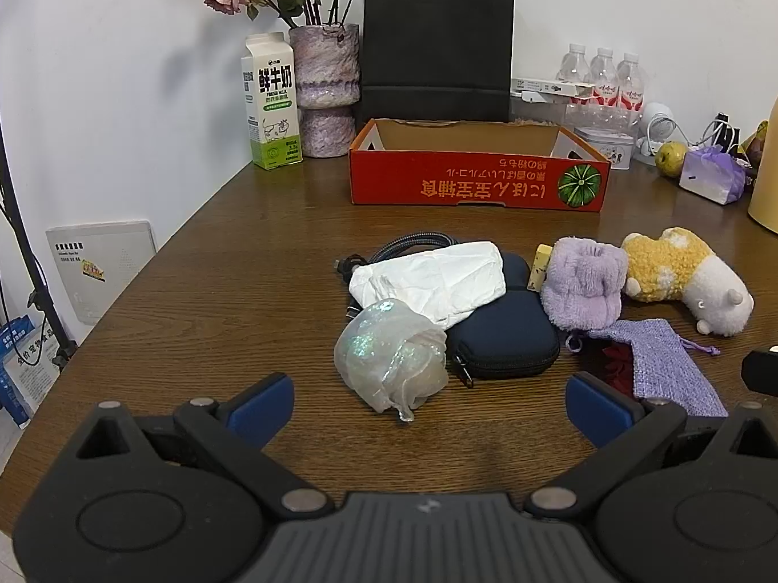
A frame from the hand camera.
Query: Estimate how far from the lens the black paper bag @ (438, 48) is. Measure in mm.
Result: I'd say 648 mm.
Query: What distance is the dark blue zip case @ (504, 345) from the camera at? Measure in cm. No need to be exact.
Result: The camera is 27 cm from the dark blue zip case @ (504, 345).
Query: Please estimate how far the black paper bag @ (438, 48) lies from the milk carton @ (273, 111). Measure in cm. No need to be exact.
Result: Around 30 cm.
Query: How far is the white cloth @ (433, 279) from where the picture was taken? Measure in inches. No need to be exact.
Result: Roughly 12 in.
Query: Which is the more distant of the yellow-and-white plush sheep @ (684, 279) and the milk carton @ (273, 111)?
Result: That's the milk carton.
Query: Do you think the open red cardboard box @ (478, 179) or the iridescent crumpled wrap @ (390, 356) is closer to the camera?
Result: The iridescent crumpled wrap is the nearer one.
